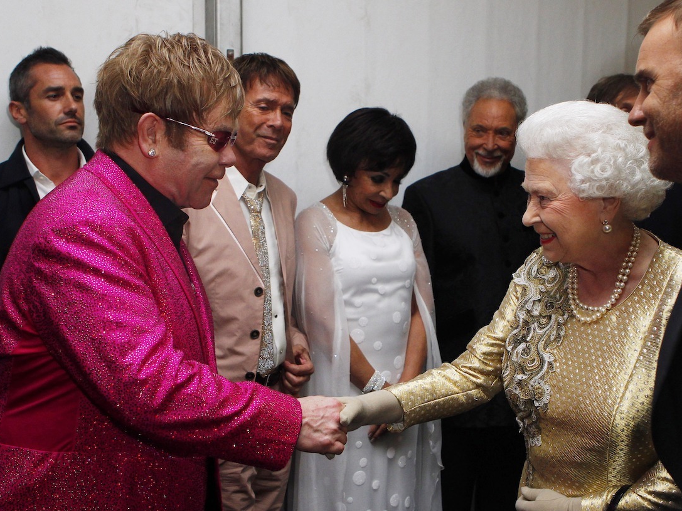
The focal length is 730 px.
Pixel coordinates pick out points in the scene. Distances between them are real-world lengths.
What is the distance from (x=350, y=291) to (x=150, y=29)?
137cm

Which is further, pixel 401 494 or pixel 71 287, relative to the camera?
pixel 401 494

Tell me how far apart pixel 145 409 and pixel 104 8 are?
6.67ft

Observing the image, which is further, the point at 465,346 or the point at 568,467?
the point at 465,346

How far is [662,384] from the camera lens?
1.35 m

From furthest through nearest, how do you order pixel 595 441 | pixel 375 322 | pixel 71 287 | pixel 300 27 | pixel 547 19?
pixel 547 19
pixel 300 27
pixel 375 322
pixel 595 441
pixel 71 287

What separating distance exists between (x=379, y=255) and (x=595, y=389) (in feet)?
3.91

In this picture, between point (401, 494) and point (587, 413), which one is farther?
point (401, 494)

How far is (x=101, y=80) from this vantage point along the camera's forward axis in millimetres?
1686

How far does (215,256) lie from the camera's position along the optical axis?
8.22 ft

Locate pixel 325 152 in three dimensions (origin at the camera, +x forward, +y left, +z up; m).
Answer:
(3.38, 0.07, 0.47)

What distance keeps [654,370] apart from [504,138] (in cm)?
184

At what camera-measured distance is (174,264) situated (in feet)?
5.37

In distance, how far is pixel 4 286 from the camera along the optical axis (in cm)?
151

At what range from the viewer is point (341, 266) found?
2789 mm

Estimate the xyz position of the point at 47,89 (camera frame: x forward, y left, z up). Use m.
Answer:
(2.66, 1.06, 0.60)

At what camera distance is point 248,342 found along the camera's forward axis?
2527 millimetres

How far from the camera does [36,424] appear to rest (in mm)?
1474

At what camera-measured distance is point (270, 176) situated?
2929 millimetres

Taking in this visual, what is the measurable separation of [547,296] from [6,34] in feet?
7.14

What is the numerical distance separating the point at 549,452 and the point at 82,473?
1165 mm

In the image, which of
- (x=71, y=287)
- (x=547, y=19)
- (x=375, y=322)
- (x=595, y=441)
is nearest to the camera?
(x=71, y=287)

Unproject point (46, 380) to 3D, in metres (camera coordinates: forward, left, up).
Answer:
(1.49, 0.60, -0.25)
